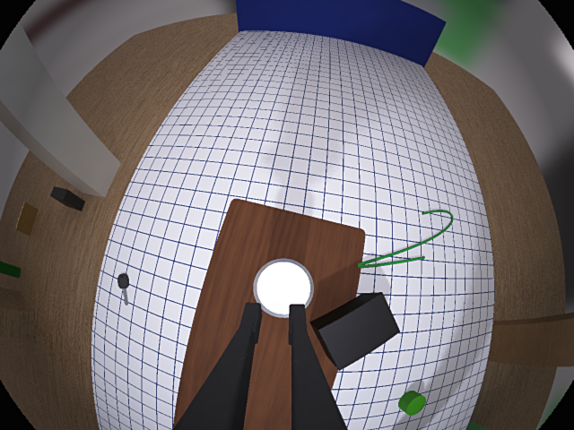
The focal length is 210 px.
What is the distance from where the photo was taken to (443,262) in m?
0.313

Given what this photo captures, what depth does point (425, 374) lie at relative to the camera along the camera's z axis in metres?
0.233

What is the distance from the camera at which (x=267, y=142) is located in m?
0.391

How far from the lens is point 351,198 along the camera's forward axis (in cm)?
35.3

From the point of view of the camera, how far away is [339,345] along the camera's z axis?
20.4 cm

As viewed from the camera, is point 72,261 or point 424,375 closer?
point 424,375

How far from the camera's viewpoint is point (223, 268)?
299mm

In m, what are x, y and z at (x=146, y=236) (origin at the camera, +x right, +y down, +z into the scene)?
(-0.252, 0.040, 0.309)

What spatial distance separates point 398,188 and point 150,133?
164.9cm

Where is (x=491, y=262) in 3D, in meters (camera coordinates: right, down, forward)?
(0.493, 0.116, 0.312)

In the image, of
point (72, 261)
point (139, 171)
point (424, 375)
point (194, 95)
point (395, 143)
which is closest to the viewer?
point (424, 375)

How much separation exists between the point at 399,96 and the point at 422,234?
44.5 centimetres

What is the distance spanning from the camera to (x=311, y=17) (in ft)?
1.873

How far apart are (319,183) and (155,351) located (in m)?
0.413

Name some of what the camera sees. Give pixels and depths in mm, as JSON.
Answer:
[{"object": "can", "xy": [282, 287], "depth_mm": 167}, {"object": "cylinder", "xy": [412, 402], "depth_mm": 191}, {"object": "key", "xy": [124, 285], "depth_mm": 270}, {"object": "box", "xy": [355, 329], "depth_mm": 212}]

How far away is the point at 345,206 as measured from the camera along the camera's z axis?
34.6 cm

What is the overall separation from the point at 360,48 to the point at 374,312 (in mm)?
933

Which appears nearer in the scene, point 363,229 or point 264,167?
point 363,229
